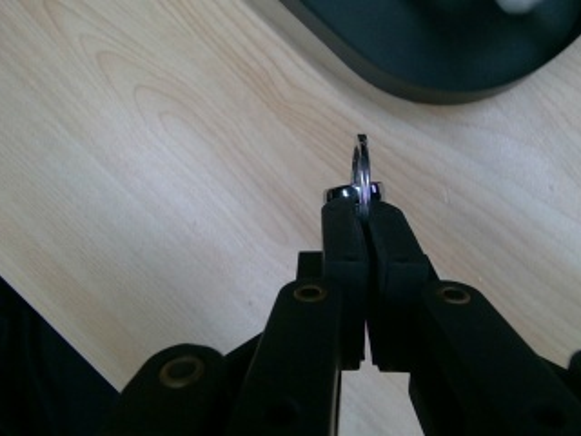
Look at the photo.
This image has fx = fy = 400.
Prompt: ok so the pale wooden tabletop located at (149, 137) and the black oval tray located at (451, 62), which one is further away from the camera in this shot
Response: pale wooden tabletop

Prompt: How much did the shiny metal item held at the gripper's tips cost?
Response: The price of the metal item cannot be determined from the photograph.

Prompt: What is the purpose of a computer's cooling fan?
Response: A cooling fan moves air across the components to carry away heat and prevent overheating.

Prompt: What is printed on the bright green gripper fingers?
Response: The gripper fingers are black, with no visible print.

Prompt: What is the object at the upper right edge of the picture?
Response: It is a dark tray-like container with rounded corners, only partly in view.

